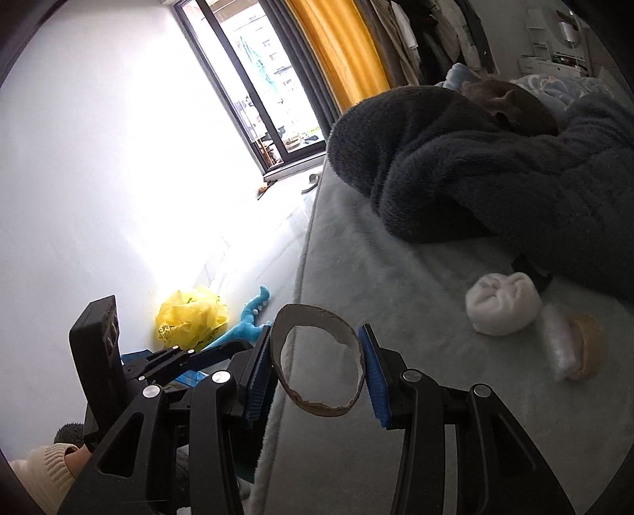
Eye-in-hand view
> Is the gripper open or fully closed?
Open, around a ring
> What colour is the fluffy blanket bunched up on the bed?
The fluffy blanket is dark grey.
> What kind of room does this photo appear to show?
It appears to be a bedroom.
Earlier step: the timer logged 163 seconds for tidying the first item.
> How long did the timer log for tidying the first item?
163 seconds
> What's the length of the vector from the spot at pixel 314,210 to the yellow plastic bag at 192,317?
73.2 cm
